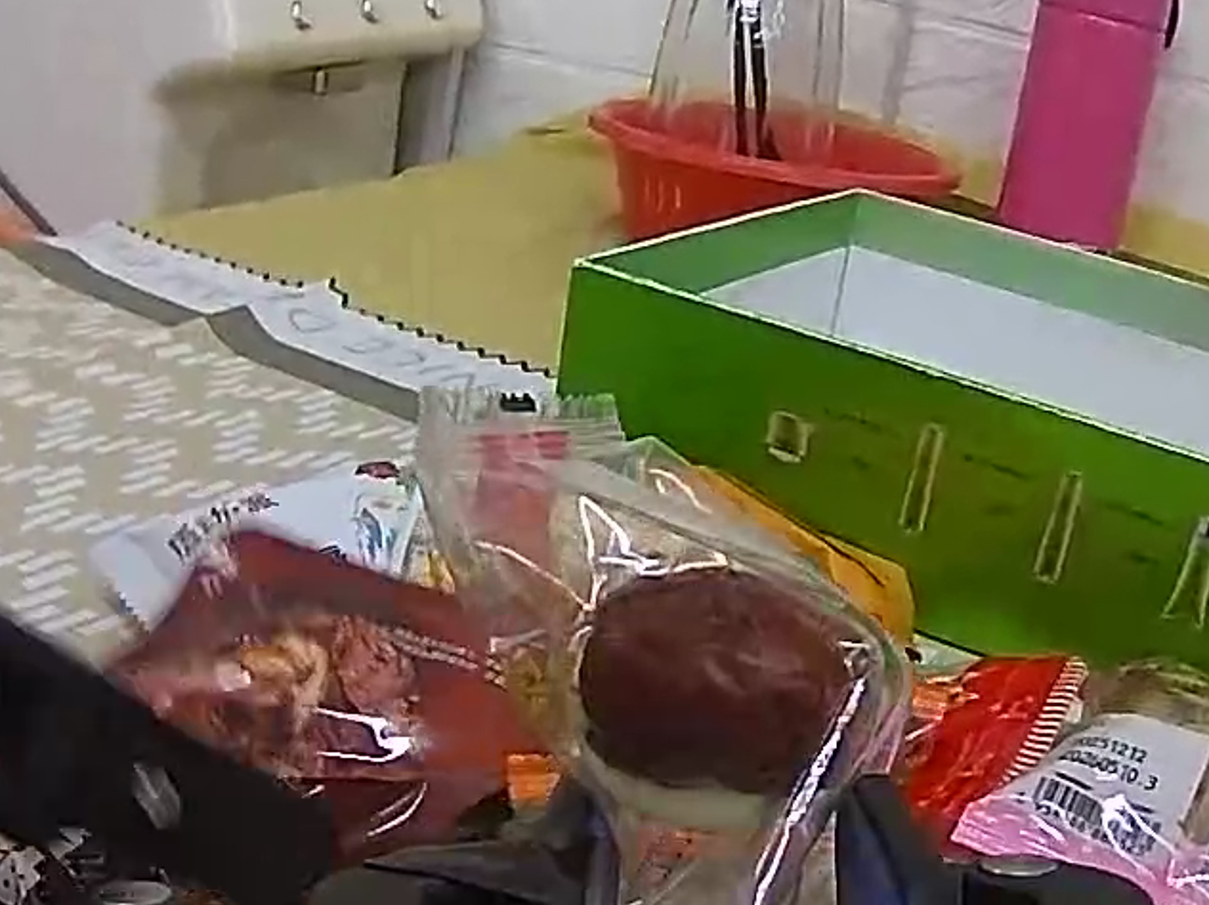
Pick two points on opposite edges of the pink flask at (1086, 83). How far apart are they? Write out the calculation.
Physical span: about 6.1 cm
Edges: (1027, 70), (1150, 99)
Span in the image = sqrt((1150 - 1027)^2 + (99 - 70)^2) = 126 px
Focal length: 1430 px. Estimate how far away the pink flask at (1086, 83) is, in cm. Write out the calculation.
Distance from the camera = focal length * physical span / span in the image = 1430 * 6.1 / 126 = 69.2 cm
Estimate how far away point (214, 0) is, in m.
0.693
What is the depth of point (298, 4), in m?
0.735
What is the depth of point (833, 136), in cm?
76.4
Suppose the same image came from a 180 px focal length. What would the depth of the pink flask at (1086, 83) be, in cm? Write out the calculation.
Distance from the camera = focal length * physical span / span in the image = 180 * 6.1 / 126 = 8.7 cm
